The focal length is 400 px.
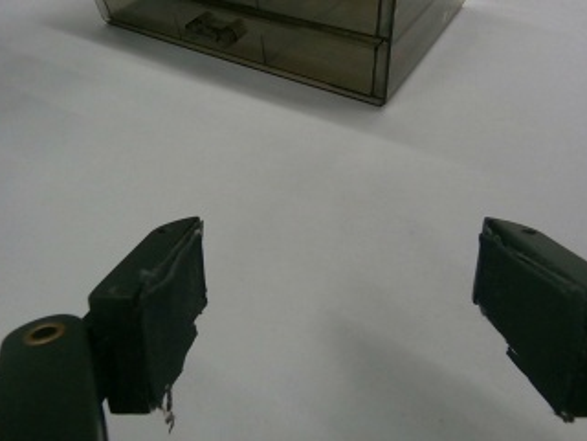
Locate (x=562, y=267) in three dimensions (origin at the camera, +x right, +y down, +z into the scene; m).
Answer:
(0.049, 0.008, 0.070)

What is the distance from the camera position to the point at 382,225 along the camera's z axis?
17.3 centimetres

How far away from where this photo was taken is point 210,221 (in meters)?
0.182

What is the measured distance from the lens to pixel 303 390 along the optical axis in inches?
5.35

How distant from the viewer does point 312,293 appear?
15.7cm

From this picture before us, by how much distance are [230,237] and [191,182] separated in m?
0.041

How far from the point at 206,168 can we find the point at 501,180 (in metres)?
0.142

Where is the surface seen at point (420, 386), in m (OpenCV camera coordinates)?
(0.043, 0.056, 0.133)

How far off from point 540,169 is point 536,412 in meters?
0.110

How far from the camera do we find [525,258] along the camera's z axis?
7.7 cm

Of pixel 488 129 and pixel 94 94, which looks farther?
pixel 94 94

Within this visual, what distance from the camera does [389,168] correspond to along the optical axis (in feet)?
0.629

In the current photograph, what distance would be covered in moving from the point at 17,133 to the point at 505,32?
30.7 cm

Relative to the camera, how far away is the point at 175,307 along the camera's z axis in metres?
0.078

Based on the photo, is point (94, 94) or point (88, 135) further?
point (94, 94)

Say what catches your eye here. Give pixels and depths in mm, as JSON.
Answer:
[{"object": "box", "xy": [285, 35], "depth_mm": 219}]

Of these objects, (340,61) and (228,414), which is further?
(340,61)

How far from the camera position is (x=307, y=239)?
172 mm
